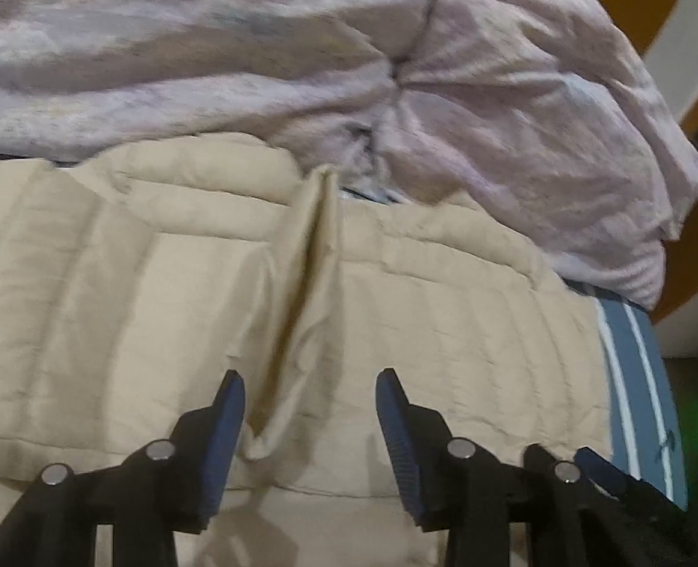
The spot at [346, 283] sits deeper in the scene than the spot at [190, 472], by 209 millimeters.
